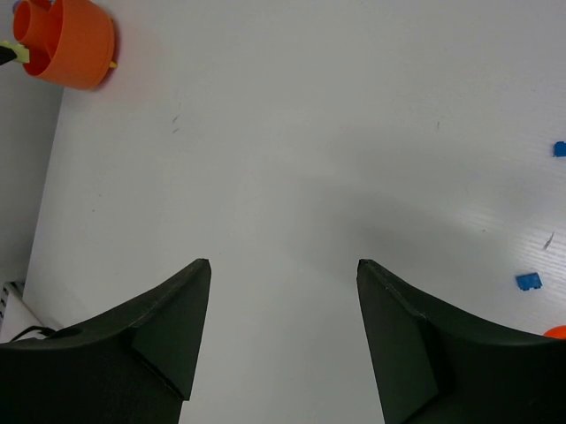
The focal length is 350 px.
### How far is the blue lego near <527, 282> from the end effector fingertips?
23.7cm

